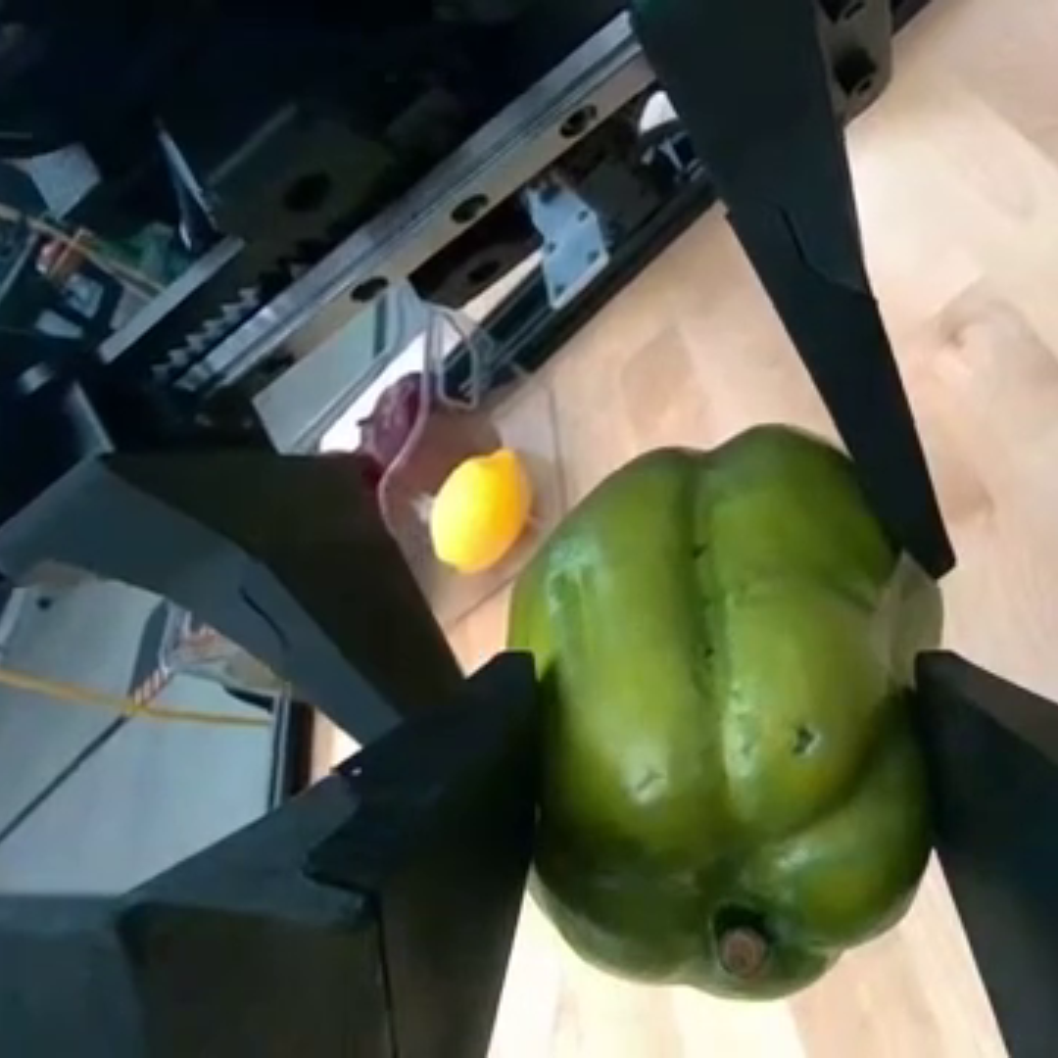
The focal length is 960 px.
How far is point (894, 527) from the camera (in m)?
0.120
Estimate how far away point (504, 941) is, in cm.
8.3
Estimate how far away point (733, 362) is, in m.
0.493
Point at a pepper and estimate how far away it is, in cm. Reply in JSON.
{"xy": [724, 618], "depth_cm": 10.3}
